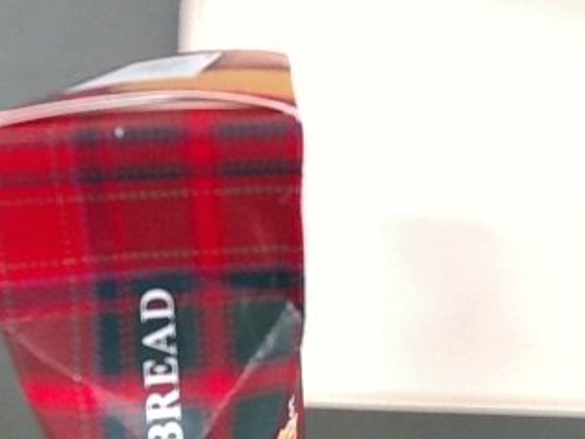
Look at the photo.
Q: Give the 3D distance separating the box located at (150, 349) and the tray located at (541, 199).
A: ~0.393 meters
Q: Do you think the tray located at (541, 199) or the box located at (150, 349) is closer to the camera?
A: the box
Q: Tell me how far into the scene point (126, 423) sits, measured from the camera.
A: ~0.083 meters
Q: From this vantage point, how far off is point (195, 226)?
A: ~0.083 meters
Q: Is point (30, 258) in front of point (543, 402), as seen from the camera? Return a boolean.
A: true
